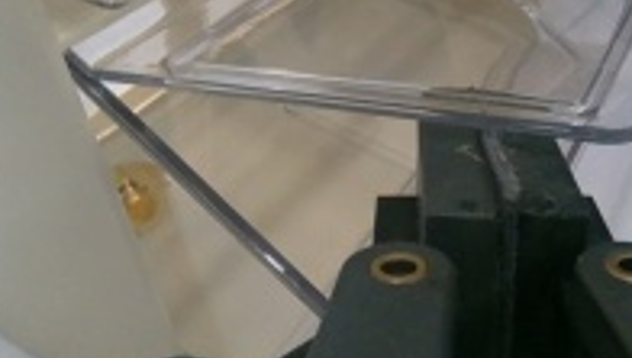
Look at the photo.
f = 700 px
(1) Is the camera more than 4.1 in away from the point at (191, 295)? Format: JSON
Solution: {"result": true}
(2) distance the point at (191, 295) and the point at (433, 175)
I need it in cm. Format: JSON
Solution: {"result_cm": 15.7}
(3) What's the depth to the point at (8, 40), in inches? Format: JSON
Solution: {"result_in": 5.0}
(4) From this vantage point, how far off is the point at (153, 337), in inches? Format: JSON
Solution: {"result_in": 6.5}
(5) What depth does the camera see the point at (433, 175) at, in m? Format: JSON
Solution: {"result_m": 0.091}
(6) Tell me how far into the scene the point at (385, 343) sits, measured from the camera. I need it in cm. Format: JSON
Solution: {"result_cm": 6.4}
